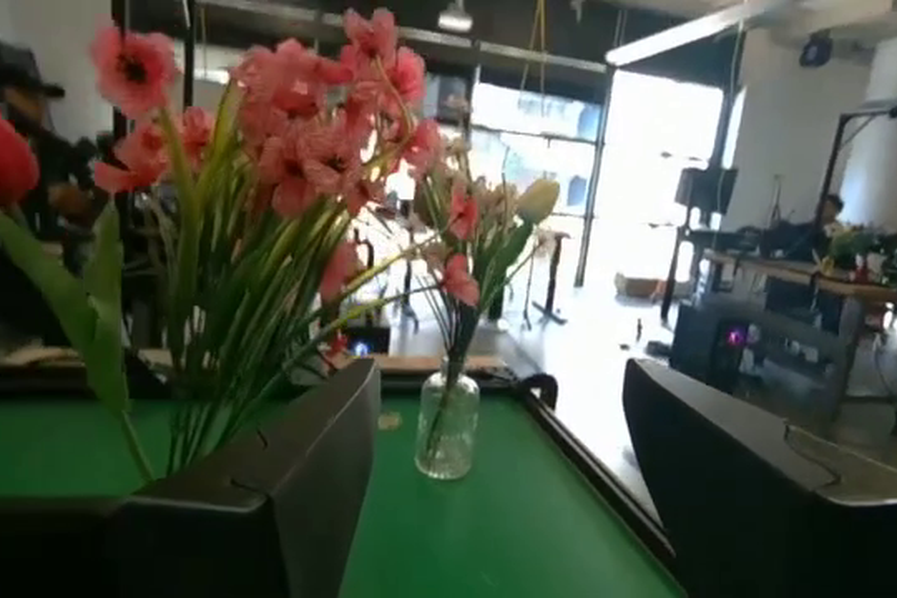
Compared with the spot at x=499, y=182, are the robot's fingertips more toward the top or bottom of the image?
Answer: The robot's fingertips are closer to the bottom edge than the spot at x=499, y=182.
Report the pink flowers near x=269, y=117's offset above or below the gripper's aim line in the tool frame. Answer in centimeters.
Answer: Go 4.6 centimeters up.
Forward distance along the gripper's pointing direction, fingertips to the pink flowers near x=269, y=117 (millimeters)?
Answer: About 138 millimeters, forward only.
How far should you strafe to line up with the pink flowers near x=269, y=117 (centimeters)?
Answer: It comes to 9.1 centimeters left.
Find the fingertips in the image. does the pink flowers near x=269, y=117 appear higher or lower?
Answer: The pink flowers near x=269, y=117 is higher in the image.
